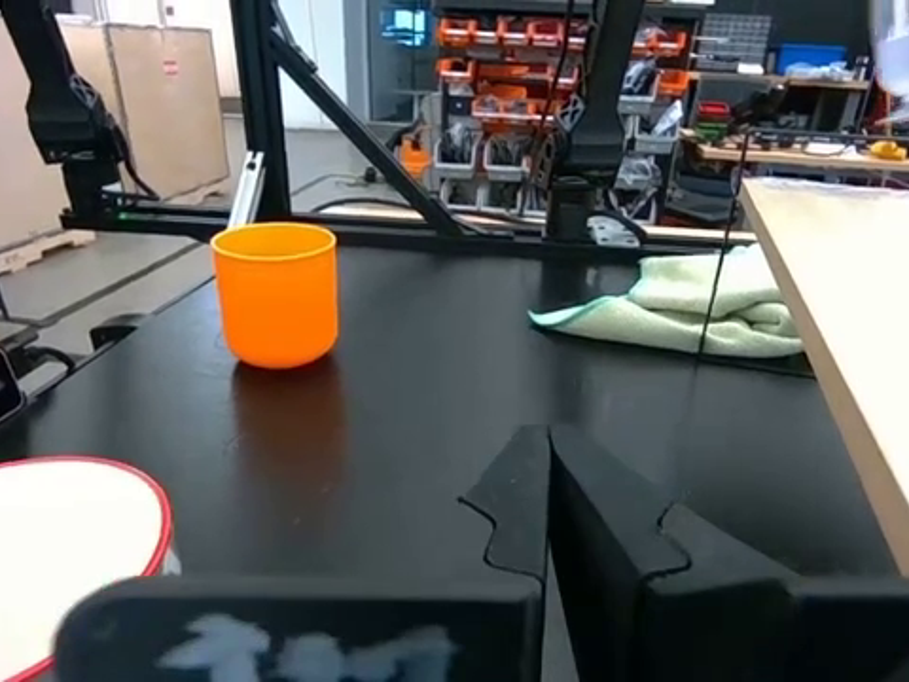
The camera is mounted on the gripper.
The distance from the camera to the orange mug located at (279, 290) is 41.7 cm.
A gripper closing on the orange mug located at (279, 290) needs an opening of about 8.2 cm.
